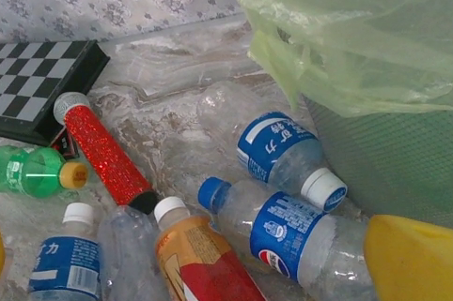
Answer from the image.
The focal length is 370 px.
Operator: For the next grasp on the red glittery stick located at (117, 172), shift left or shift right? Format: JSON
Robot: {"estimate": "left"}
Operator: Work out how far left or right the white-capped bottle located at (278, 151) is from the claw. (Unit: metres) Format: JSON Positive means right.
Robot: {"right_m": 0.080}
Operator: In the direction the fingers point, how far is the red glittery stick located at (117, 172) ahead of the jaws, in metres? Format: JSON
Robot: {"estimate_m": 0.253}
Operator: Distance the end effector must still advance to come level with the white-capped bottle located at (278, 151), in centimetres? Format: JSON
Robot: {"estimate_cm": 18.4}
